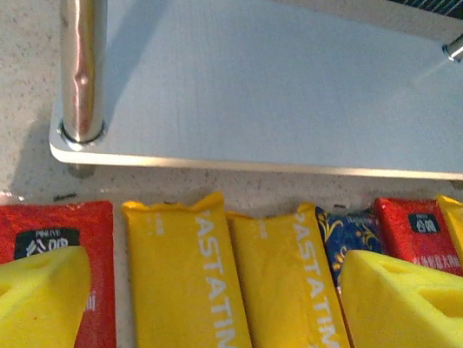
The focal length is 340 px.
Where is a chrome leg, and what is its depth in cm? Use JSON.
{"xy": [84, 39], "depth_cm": 17.0}
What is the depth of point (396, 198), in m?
0.363
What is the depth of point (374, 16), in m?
0.564
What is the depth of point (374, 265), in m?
0.077
